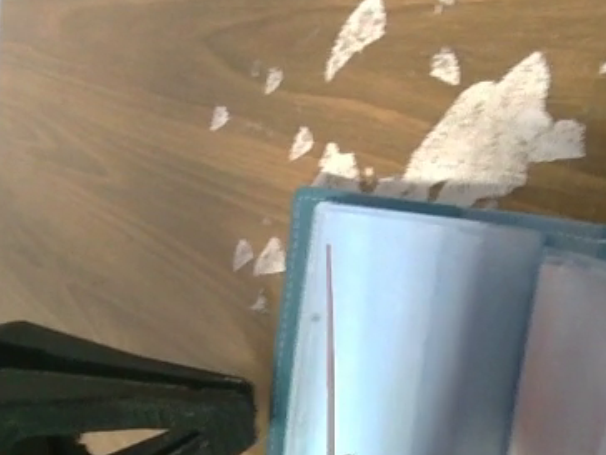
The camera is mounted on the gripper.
Input: I want the one farther from the camera, the point at (x=217, y=299) or the point at (x=528, y=454). Reply in plain English.
Output: Between the point at (x=217, y=299) and the point at (x=528, y=454), the one lying at greater depth is the point at (x=217, y=299).
Input: Depth of the point at (x=440, y=9) from the viewer? Reply in plain English.
Output: The z-distance from the camera to the point at (x=440, y=9) is 16.0 cm.
Input: Measure the point at (x=217, y=299) to the point at (x=440, y=9), straight line. Reply in plain English.
Output: A straight line from the point at (x=217, y=299) to the point at (x=440, y=9) would be 12.7 cm long.
Input: What's the z-distance of the point at (x=465, y=144) from the camera? Reply in plain English.
Output: Seen from the camera, the point at (x=465, y=144) lies at a depth of 15.2 cm.
Input: I'm trying to figure out if the point at (x=59, y=37) or the point at (x=268, y=95) is closer to the camera. Which? Reply in plain English.
Output: Comparing the point at (x=59, y=37) and the point at (x=268, y=95), the smaller distance from the camera belongs to the point at (x=268, y=95).
Input: distance from camera to the point at (x=317, y=177)? Reply in plain English.
Output: The camera depth at the point at (x=317, y=177) is 19.5 cm.
